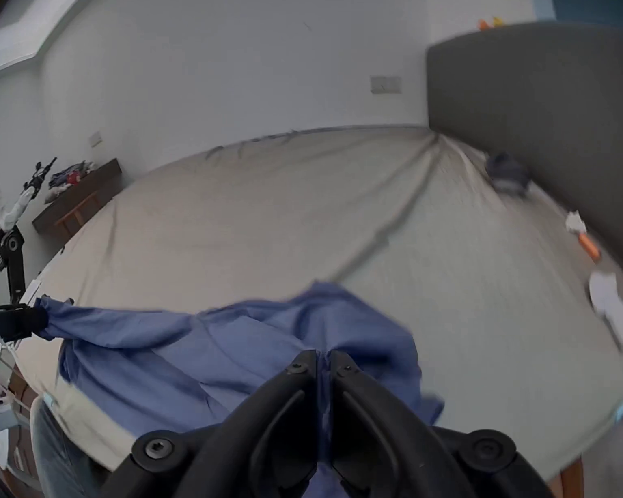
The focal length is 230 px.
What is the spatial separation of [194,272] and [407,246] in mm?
351

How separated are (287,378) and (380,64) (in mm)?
1444

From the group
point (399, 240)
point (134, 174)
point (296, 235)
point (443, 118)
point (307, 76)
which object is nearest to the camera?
point (399, 240)

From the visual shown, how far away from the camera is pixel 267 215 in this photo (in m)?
0.475

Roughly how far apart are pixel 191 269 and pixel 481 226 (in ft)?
1.696

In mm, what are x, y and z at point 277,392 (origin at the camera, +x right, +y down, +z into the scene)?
(-12, 49, 69)

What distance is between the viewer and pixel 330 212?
17.28 inches

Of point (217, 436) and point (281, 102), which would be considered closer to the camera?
point (217, 436)

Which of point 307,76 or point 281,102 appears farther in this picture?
point 281,102

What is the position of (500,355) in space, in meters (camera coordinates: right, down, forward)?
(0.197, 0.110, 0.169)

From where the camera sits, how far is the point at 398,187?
1.589 feet

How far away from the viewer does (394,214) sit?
0.398 metres

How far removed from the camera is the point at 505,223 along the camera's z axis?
325mm

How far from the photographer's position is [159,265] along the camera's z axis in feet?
1.331

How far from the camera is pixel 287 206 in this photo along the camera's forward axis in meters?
0.491

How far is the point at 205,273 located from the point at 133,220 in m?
0.554

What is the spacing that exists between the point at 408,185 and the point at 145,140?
68.75 inches

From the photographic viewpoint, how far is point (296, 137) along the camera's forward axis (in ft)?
3.657

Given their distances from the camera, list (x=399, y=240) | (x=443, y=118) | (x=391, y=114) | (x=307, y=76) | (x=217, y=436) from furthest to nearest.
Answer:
(x=391, y=114)
(x=307, y=76)
(x=443, y=118)
(x=399, y=240)
(x=217, y=436)

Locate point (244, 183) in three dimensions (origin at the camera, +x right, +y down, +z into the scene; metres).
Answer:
(-0.206, -0.200, 0.669)

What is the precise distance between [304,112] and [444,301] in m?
1.290

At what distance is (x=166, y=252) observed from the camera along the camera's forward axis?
43.7 centimetres

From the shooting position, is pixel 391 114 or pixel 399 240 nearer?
pixel 399 240
